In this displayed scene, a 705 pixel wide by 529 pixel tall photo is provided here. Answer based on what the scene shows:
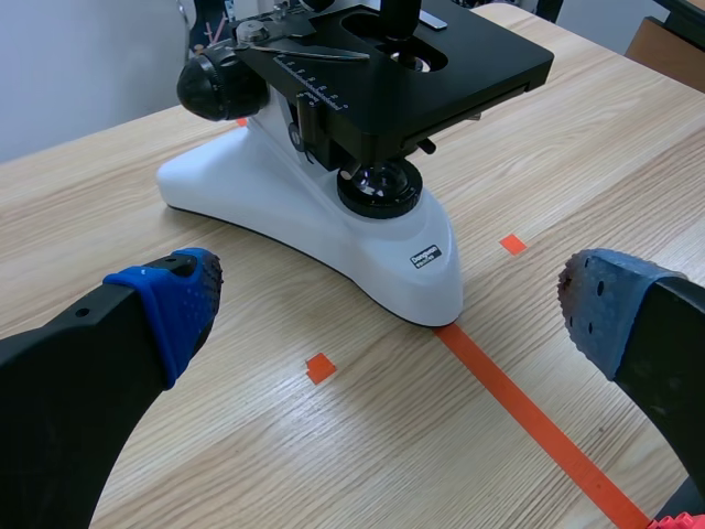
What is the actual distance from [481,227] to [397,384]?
18.4 cm

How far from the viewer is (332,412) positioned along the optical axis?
30.4cm

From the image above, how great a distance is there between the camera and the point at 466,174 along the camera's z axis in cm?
46.6

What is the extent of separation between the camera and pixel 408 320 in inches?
13.13

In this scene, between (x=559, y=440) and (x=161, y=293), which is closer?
(x=161, y=293)

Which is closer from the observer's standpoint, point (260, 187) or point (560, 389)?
point (560, 389)

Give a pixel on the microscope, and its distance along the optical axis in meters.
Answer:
(332,211), 0.330 meters

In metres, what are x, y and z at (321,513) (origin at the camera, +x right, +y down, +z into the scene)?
(-0.022, 0.149, 0.265)

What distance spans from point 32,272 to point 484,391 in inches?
15.23

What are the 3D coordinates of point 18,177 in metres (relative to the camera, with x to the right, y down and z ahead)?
(-0.350, -0.098, 0.443)

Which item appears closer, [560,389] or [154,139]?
[560,389]

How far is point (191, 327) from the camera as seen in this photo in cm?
10.2

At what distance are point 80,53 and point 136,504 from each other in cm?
127.8

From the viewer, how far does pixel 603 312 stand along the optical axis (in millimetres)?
97

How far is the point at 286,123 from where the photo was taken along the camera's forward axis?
1.030ft

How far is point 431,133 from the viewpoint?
0.227m

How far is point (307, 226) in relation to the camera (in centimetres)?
34.4

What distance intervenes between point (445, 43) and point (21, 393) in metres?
0.269
